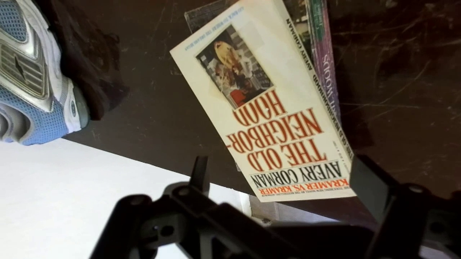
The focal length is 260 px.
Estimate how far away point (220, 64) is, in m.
0.215
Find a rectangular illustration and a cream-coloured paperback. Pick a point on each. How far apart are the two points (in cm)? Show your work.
Rectangular illustration: at (236, 68), depth ≈ 21.1 cm
Cream-coloured paperback: at (266, 118), depth ≈ 21.9 cm
Gap across the image ≈ 4.7 cm
Depth gap = 21.9 - 21.1 = 0.8 cm
Straight-line distance = √(gap across the image² + depth gap²) = √(4.7² + 0.8²) = 4.8 cm
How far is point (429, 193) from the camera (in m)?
0.114
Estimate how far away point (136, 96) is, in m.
0.379
